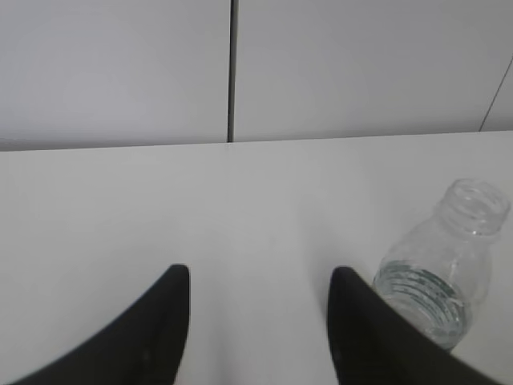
the bottle at pixel x=437, y=269 approach-axis distance ahead of gripper: 8.2 cm
the bottle at pixel x=437, y=269 left/right from fingers: right 9.5 cm
